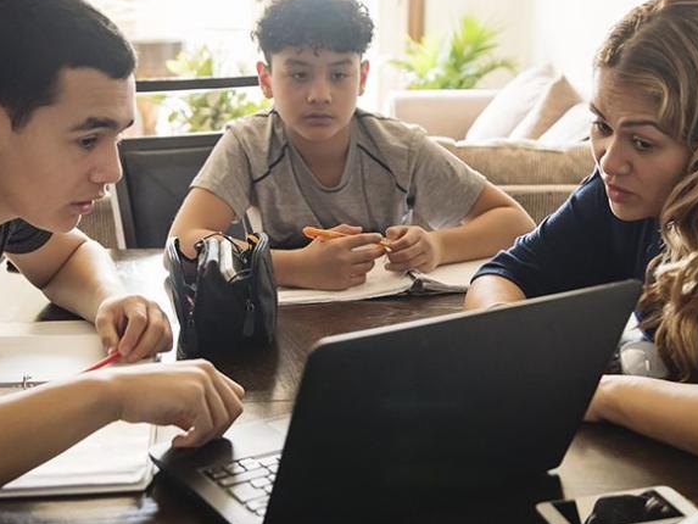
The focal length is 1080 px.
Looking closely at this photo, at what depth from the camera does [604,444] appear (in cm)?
107

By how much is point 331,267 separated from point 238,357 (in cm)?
34

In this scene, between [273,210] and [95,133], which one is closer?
[95,133]

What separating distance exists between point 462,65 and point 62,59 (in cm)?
426

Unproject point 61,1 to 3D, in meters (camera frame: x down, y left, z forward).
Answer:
(-0.30, 0.33, 1.26)

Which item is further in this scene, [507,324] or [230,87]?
[230,87]

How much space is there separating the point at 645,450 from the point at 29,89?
0.77 m

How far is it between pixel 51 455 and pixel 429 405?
34 centimetres

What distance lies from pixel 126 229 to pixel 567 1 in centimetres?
302

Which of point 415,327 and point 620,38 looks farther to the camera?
point 620,38

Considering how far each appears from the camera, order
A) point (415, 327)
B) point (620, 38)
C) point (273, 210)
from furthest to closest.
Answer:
point (273, 210), point (620, 38), point (415, 327)

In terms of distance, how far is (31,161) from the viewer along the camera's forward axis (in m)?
1.25

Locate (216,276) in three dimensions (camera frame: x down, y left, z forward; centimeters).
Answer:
(2, 17, 138)

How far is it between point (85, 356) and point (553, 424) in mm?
627

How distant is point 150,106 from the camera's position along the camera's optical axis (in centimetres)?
562

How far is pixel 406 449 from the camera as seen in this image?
836 millimetres

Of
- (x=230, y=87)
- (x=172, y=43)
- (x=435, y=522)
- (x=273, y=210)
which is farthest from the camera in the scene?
(x=172, y=43)

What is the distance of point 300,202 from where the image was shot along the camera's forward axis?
2.01m

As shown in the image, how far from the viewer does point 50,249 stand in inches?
63.5

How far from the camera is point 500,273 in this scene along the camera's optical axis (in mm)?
1604

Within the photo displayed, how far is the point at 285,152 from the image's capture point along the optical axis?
2029 millimetres

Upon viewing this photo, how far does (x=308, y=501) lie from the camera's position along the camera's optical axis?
82 cm

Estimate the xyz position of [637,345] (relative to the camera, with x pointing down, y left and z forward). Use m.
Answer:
(0.10, -0.34, 1.26)
